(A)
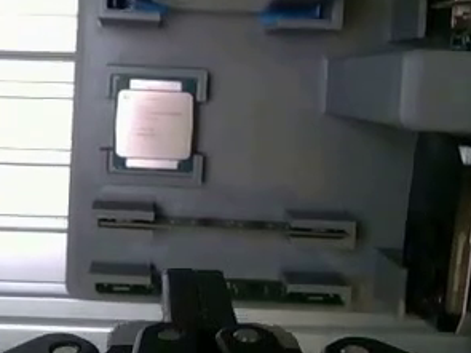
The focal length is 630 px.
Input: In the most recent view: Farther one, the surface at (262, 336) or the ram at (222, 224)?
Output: The ram at (222, 224) is the farther one.
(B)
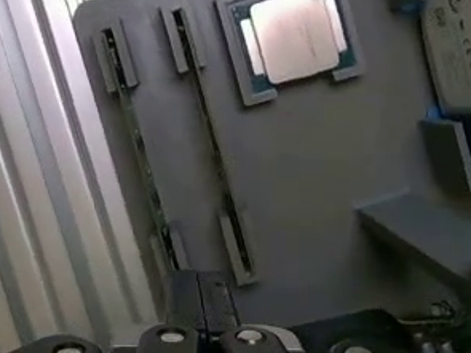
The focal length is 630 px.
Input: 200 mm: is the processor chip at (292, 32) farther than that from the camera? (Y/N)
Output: Y
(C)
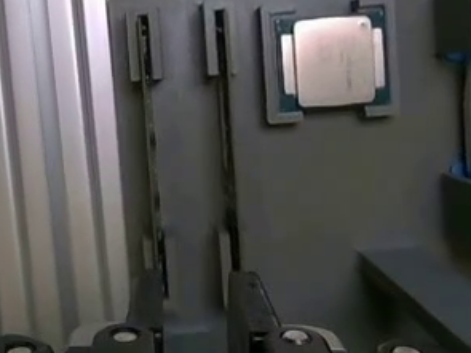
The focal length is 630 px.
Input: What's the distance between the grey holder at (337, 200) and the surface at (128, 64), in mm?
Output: 126 mm
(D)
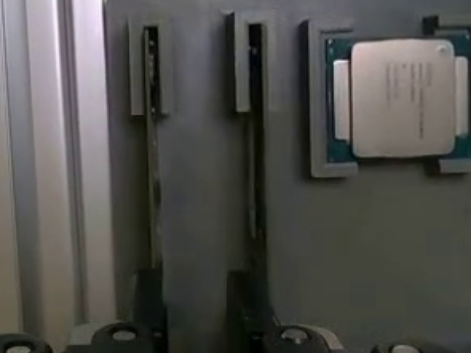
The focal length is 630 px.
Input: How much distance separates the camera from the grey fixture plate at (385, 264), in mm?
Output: Roughly 257 mm.
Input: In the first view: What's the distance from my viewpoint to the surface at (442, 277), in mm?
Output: Roughly 323 mm.
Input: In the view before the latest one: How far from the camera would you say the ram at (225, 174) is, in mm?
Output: Approximately 316 mm.
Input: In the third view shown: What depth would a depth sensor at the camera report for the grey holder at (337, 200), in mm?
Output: The depth is 330 mm.
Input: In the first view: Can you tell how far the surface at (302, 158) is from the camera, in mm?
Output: Around 371 mm.
